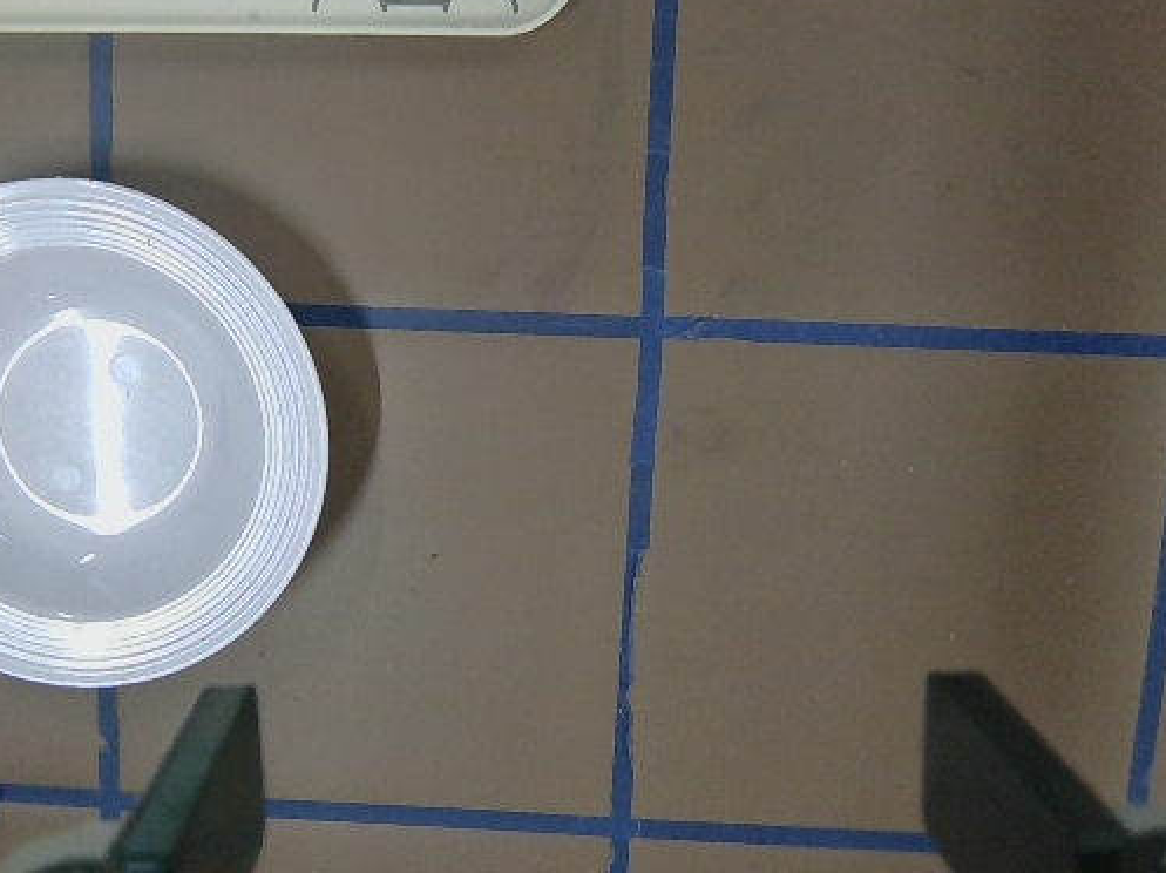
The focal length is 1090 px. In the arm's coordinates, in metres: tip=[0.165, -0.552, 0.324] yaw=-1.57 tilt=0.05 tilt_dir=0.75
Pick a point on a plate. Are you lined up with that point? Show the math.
Plate: pixel (73, 428)
Where the gripper would land: (560, 385)
Error right in the picture ≈ -0.219 m
Error up in the picture ≈ -0.015 m
Picture right, in the arm's axes = (cos(yaw), sin(yaw)) = (cos(-1.57), sin(-1.57)) = (0.001, -1.000)
Picture up, in the arm's axes = (-sin(yaw), cos(yaw)) = (1.000, 0.001)
Move = error right × picture right + error up × picture up = -0.219 × (0.001, -1.000) + (-0.015) × (1.000, 0.001) = (-0.015, 0.219) m
New position = tip + move = (0.165, -0.552) + (-0.015, 0.219) = (0.150, -0.333) m
Length of the move = √((-0.015)² + 0.219²) = 0.220 m
Lined up (within 0.02 m)? 0.220 ≥ 0.02, so no
